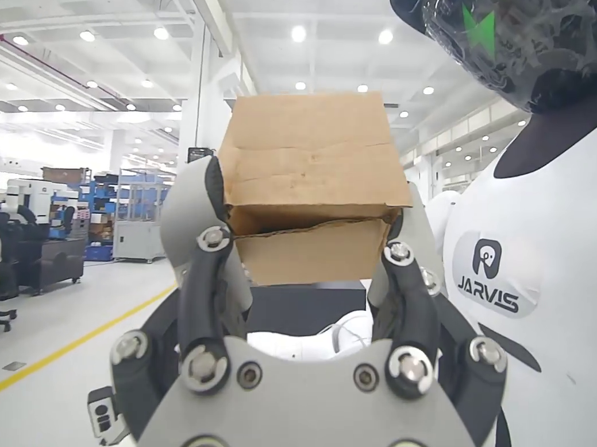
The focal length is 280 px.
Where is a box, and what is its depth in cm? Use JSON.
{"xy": [318, 188], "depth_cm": 10.9}
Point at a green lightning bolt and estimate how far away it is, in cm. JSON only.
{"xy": [481, 32], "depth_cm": 23.9}
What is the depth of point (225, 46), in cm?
633.1
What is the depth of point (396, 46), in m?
6.816
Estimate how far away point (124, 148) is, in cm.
764.8
